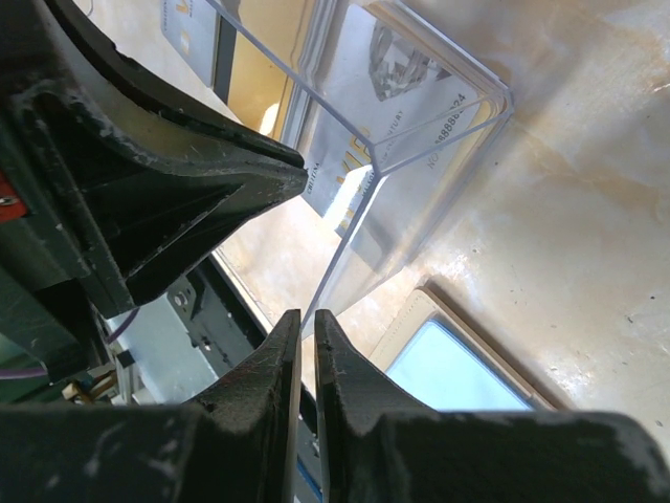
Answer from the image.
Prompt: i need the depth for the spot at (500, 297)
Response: The spot at (500, 297) sits about 0.165 m away.

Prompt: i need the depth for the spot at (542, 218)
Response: The spot at (542, 218) sits about 0.141 m away.

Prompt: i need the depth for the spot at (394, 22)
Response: The spot at (394, 22) sits about 0.146 m away.

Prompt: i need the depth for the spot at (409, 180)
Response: The spot at (409, 180) sits about 0.156 m away.

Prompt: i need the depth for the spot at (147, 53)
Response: The spot at (147, 53) sits about 0.293 m away.

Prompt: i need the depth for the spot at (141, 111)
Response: The spot at (141, 111) sits about 0.106 m away.

